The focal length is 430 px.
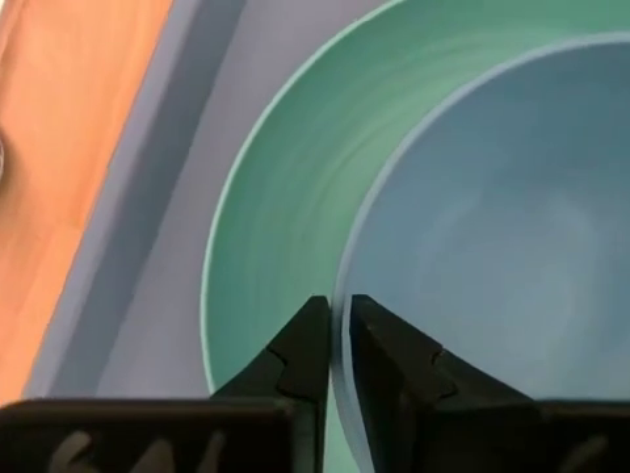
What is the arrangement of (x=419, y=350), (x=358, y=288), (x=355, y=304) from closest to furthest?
(x=419, y=350) < (x=355, y=304) < (x=358, y=288)

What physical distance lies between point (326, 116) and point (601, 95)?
0.277 ft

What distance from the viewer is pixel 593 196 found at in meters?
0.137

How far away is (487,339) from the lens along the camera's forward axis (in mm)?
145

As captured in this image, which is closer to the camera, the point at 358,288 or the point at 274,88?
the point at 358,288

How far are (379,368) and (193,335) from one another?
0.119m

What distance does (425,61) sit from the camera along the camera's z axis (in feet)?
0.534

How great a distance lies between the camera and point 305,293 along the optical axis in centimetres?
16.9

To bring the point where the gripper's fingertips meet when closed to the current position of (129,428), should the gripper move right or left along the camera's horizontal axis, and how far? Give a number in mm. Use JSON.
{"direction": "left", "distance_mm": 21}

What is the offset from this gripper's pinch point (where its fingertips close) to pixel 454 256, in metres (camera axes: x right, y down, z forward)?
(0.040, -0.012, 0.032)

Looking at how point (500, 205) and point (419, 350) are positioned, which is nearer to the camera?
point (419, 350)

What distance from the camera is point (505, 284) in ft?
0.475

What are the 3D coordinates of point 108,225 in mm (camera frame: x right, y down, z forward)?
(-77, -4, 154)

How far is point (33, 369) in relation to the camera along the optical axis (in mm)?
149

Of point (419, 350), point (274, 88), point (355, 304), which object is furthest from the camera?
point (274, 88)

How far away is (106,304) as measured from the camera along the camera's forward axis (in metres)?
0.165

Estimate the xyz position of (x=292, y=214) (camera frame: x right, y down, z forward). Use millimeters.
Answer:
(-9, -8, 164)

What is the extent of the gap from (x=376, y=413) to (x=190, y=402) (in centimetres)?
5.6

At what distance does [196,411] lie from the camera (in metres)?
0.034

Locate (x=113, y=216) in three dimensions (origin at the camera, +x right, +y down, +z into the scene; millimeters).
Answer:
(-75, -8, 155)

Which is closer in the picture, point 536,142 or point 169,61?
point 536,142

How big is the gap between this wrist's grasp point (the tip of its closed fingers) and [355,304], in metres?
0.011

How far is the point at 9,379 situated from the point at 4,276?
0.145ft

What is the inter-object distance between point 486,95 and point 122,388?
173 millimetres

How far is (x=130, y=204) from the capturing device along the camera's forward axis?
16.1cm

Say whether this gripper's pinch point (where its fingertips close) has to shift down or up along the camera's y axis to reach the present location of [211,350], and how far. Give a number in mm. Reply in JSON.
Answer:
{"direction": "down", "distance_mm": 20}

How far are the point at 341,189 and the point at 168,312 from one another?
0.089 metres
